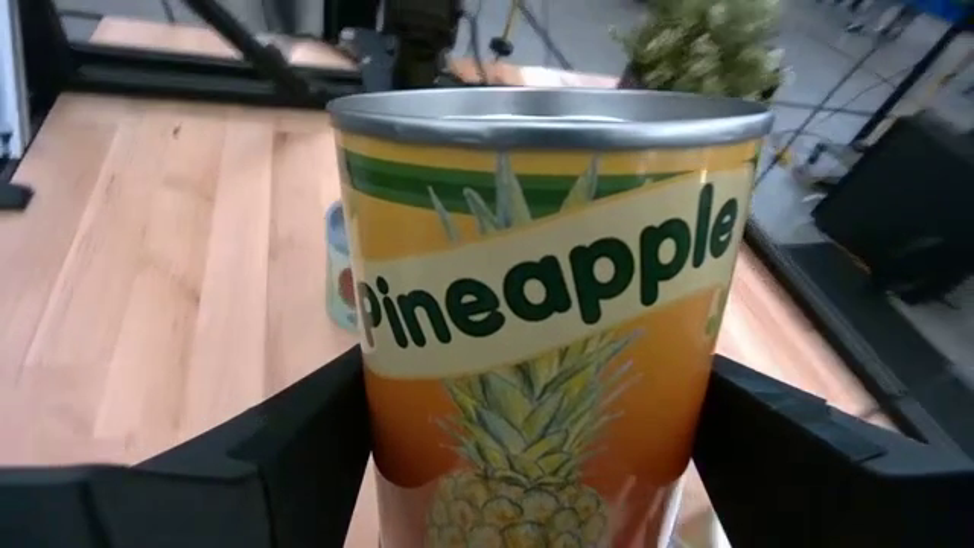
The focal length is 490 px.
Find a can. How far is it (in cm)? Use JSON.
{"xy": [545, 203], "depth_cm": 6.0}
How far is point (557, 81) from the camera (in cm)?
77.4
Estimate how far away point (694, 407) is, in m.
0.081
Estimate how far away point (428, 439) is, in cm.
7.7
